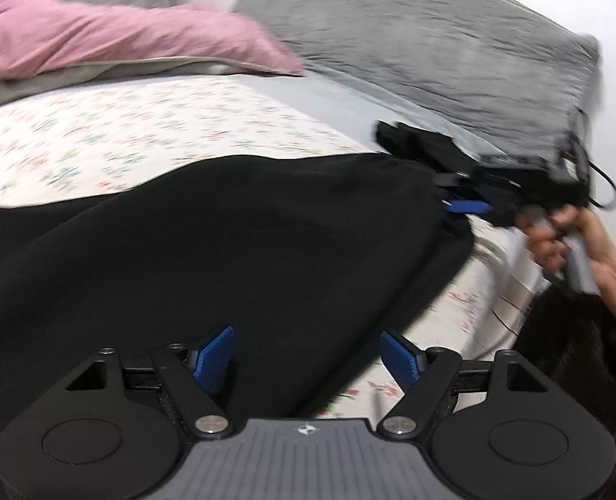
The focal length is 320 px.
(1) From the camera, how far is the floral sheet seen at (116,138)?
Solution: About 33.8 cm.
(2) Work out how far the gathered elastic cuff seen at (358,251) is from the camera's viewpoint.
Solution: I can't see the gathered elastic cuff here.
